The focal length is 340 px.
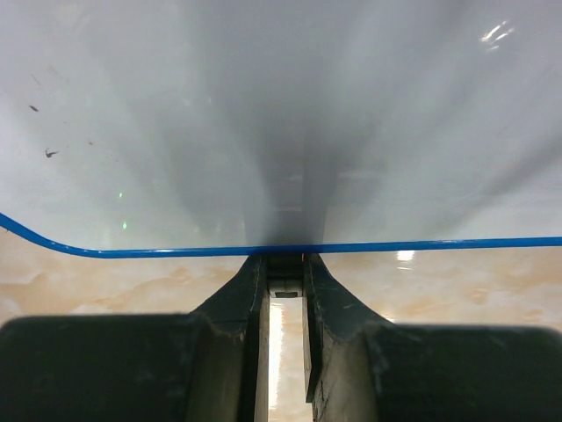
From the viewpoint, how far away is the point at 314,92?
12.5cm

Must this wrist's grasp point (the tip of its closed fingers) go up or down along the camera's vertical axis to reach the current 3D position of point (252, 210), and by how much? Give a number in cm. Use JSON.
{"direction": "up", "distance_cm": 2.0}

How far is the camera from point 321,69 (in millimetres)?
122

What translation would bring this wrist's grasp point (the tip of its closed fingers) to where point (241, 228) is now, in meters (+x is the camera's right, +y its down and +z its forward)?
(-0.020, -0.012, 0.000)

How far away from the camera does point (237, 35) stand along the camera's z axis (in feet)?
0.388

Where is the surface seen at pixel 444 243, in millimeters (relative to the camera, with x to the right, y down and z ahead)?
(68, 14, 147)

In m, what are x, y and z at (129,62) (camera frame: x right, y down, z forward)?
(-0.057, -0.054, 0.124)

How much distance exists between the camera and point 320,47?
0.119 m

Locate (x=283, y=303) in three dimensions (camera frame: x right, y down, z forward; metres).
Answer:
(-0.001, 0.044, 0.164)

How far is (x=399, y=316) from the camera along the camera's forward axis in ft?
0.537

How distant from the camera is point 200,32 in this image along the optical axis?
11.8 centimetres

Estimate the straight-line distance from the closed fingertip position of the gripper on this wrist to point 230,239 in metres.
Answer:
0.026

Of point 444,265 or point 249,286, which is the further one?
point 444,265

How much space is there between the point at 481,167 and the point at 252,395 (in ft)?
0.390

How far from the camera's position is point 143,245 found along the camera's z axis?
0.156m

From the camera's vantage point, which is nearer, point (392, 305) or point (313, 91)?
point (313, 91)

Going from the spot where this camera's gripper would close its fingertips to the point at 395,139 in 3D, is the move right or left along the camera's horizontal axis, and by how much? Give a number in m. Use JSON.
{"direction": "right", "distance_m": 0.041}

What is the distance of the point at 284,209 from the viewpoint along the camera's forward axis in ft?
0.475

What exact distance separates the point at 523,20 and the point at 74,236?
195mm

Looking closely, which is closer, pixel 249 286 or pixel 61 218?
pixel 249 286

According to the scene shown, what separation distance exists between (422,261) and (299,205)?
0.060 metres

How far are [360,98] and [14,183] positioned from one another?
5.79 inches

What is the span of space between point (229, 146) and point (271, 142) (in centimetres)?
1.7

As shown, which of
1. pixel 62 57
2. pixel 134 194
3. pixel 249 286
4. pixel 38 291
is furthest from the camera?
pixel 38 291

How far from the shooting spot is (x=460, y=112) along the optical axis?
0.125 m

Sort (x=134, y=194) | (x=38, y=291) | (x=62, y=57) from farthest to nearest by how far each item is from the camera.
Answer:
(x=38, y=291), (x=134, y=194), (x=62, y=57)

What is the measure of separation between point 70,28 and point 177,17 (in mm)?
39
